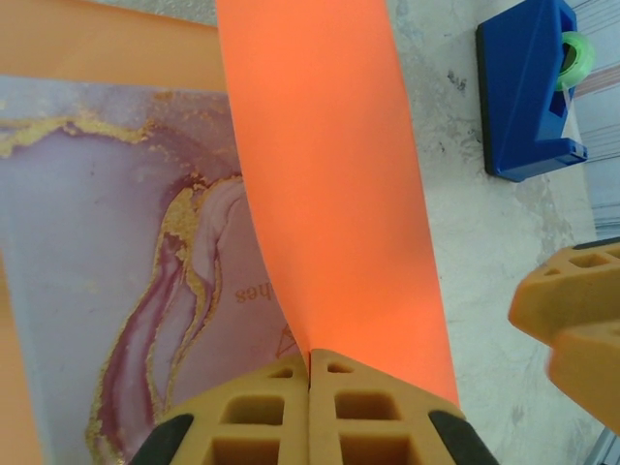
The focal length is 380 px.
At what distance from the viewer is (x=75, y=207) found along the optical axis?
0.146 meters

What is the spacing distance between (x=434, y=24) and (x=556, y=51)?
103 millimetres

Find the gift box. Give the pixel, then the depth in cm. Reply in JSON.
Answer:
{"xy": [136, 252], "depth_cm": 15.8}

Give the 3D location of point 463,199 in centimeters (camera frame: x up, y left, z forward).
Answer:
(2.7, -13.5, 32.3)

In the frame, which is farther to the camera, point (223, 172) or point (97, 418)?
point (223, 172)

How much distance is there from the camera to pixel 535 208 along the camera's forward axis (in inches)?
16.34

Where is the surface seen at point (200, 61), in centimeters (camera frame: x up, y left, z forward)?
(8.2, 5.2, 18.3)

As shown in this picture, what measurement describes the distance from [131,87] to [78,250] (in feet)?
0.239

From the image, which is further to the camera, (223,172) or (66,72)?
(223,172)

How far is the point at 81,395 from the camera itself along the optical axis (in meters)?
0.141

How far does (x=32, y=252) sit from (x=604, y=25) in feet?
2.452

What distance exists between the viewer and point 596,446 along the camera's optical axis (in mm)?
459

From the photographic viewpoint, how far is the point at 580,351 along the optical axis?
9.3cm

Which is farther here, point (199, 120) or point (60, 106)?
point (199, 120)

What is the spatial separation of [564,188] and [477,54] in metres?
0.231

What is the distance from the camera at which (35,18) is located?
0.470 ft

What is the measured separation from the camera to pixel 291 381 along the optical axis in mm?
75

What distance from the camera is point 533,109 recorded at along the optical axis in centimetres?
32.2
